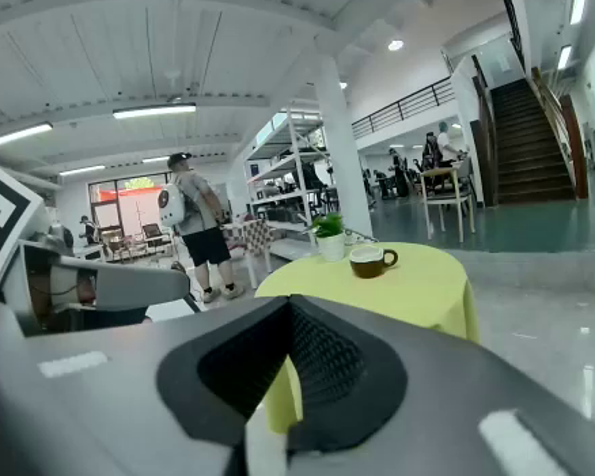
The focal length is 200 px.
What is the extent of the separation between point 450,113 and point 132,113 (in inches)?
281.42

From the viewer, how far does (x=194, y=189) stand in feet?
6.435

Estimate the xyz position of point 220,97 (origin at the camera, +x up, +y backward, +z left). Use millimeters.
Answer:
(2236, -2683, 1254)

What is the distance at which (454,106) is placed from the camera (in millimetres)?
4068

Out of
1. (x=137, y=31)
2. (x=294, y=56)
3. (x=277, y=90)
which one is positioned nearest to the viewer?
(x=137, y=31)

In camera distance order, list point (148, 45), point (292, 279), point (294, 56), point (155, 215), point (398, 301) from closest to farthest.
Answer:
1. point (398, 301)
2. point (292, 279)
3. point (148, 45)
4. point (294, 56)
5. point (155, 215)

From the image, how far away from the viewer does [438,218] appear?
2.506 metres

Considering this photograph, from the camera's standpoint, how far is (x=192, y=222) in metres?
2.008

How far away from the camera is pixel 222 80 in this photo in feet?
7.529

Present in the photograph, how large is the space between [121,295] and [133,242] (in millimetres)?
6322

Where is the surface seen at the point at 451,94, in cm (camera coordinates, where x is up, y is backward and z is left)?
(359.7, -389.8, -423.4)

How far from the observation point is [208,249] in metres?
2.064

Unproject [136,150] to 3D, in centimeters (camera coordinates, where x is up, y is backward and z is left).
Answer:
(185.1, -362.8, 370.1)

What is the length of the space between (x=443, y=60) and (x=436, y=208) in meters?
4.831

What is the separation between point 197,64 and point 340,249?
9.103 ft

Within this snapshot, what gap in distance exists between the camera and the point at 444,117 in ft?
14.469

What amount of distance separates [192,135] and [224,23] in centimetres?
332.2

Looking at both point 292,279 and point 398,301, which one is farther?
point 292,279

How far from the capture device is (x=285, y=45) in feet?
5.942

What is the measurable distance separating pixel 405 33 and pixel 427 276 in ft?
25.153

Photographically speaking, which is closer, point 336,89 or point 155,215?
point 336,89

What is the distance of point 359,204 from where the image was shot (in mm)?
2209
